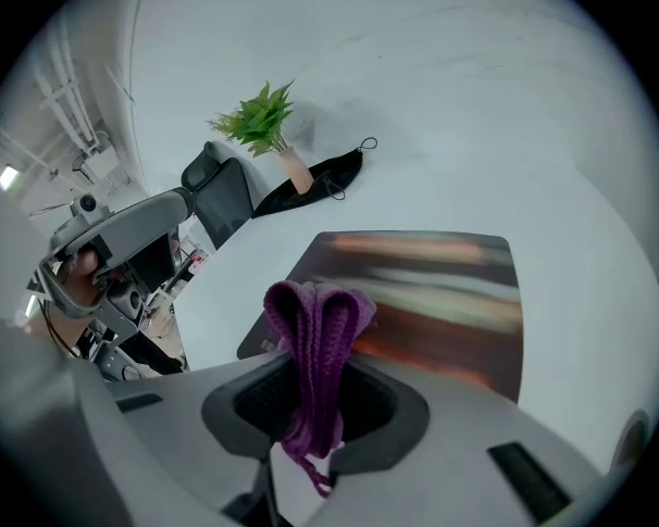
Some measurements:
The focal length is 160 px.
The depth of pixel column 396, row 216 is 0.22 m.
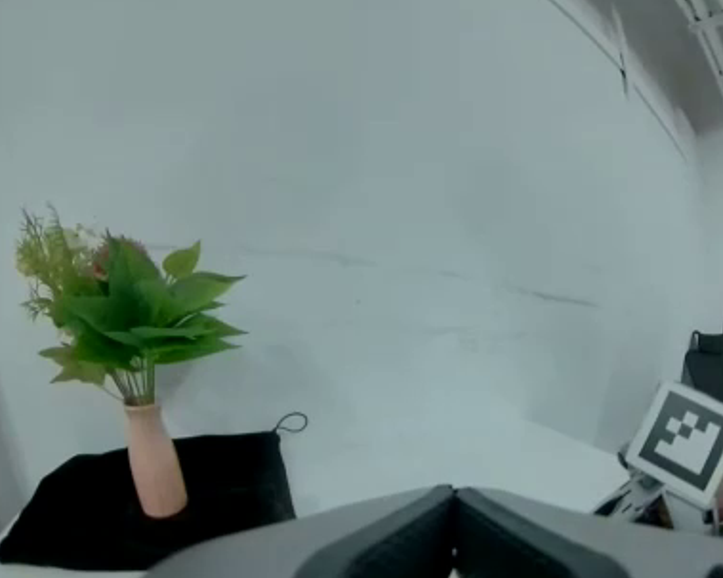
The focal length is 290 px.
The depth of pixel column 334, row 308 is 0.47 m.
